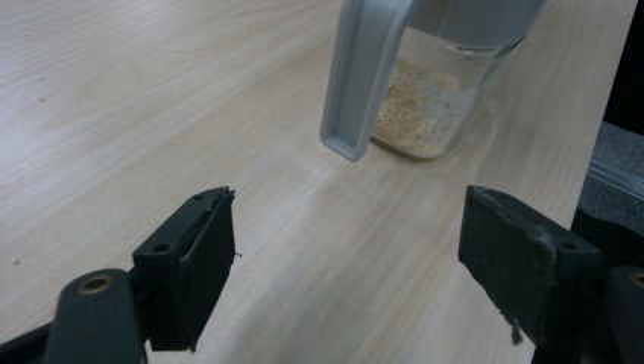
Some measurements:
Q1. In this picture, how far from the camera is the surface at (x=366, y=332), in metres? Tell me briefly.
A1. Approximately 0.126 m.

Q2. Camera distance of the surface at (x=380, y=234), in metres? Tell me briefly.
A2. Depth: 0.152 m.

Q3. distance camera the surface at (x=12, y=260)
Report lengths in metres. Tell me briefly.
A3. Its depth is about 0.131 m.

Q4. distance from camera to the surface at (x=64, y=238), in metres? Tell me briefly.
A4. The surface at (x=64, y=238) sits about 0.138 m away.

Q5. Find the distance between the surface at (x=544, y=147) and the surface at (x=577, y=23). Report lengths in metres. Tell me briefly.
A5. It comes to 0.199 m.

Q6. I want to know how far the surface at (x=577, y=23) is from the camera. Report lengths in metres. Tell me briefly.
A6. I'd say 0.308 m.

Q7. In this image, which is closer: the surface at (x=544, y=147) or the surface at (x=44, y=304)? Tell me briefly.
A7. Looks like the surface at (x=44, y=304).

